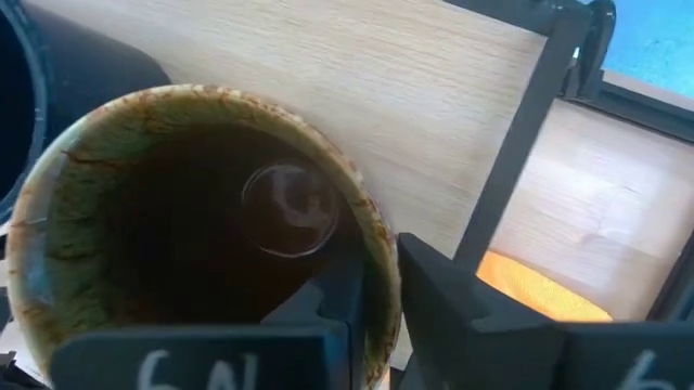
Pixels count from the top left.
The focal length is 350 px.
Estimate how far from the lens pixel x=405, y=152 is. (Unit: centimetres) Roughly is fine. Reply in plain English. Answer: The depth is 21 cm.
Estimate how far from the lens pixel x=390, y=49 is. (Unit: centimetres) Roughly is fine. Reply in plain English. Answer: The depth is 20 cm.
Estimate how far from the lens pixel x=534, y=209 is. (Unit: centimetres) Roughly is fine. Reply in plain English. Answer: The depth is 34 cm.
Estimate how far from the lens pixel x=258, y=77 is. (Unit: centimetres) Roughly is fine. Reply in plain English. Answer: The depth is 21 cm.
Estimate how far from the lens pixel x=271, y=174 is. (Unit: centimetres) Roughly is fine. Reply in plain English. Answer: The depth is 16 cm.
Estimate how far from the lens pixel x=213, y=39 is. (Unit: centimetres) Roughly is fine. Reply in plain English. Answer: The depth is 21 cm.
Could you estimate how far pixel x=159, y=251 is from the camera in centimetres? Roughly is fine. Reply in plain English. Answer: 14 cm from the camera.
